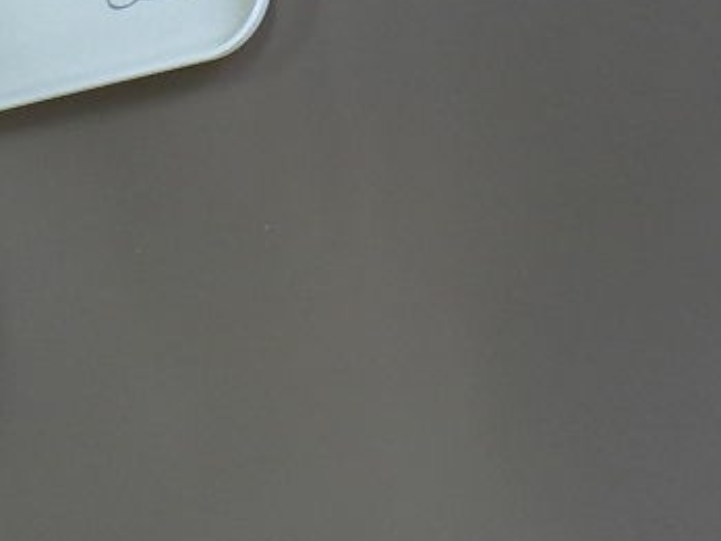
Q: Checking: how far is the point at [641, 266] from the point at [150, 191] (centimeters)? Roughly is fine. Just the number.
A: 23
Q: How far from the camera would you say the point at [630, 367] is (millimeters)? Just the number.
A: 369
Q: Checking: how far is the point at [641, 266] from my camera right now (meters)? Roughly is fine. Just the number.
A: 0.37
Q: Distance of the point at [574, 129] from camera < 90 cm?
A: yep
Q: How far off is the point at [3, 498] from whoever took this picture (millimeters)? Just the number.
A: 492
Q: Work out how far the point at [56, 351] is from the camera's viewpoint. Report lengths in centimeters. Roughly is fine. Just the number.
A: 48
